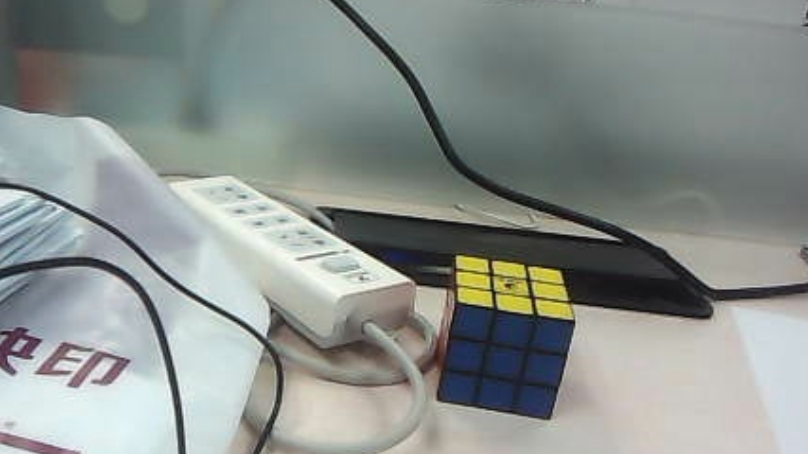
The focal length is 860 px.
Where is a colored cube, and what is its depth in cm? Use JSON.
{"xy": [508, 337], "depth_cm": 41.7}
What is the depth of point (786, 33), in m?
0.618
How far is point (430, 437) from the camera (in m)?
0.410
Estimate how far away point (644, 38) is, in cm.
62.8
